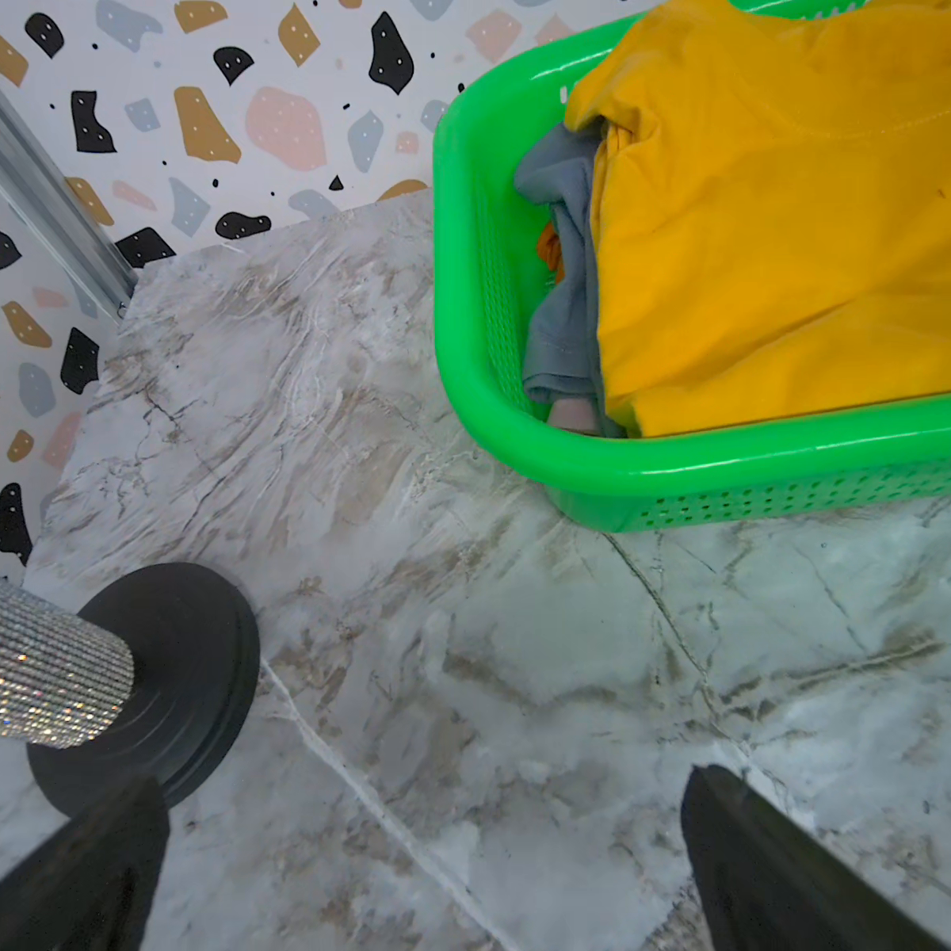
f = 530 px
Prompt: Which ways, and how much each, should the gripper shift so its fingertips land on the grey t-shirt seen at column 575, row 271? Roughly is fine.
Response: 7 centimeters right, 6 centimeters up, 20 centimeters forward

